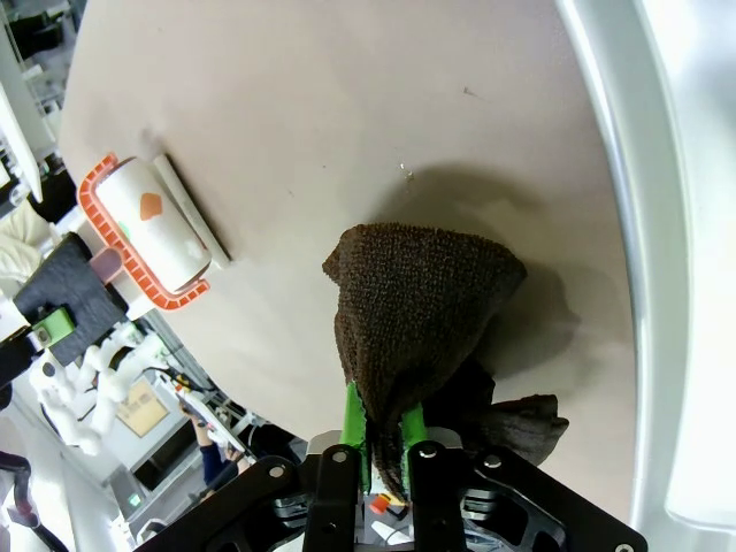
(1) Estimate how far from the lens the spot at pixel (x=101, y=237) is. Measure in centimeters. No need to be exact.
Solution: Roughly 29 cm.
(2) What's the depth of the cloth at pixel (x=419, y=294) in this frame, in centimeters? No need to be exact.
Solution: Roughly 12 cm.
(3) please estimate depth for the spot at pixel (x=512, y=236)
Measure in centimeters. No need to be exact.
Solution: Roughly 15 cm.
